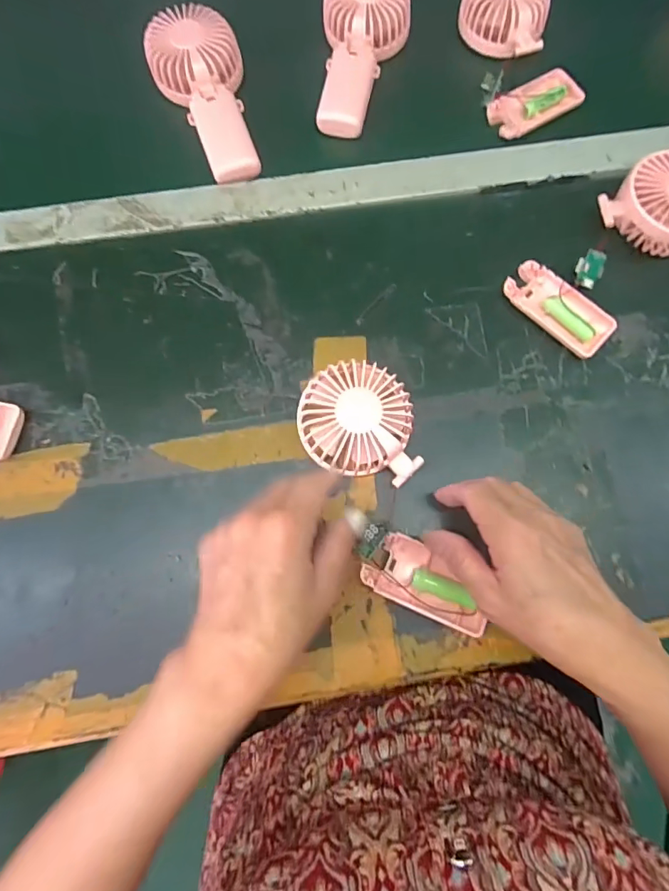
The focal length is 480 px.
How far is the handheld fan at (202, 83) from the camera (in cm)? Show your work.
Edges: (176, 5), (235, 182)
Real size ~ 17.6 cm
Size in pixels = sqrt((235 - 176)**2 + (182 - 5)**2) = 187 px
Depth = focal length * real size / size in pixels = 480 * 17.6 / 187 = 45.2 cm
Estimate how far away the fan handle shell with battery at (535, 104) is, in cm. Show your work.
Edges: (490, 126), (577, 83)
Real size ~ 9.6 cm
Size in pixels = sqrt((577 - 490)**2 + (126 - 83)**2) = 97 px
Depth = focal length * real size / size in pixels = 480 * 9.6 / 97 = 47.5 cm
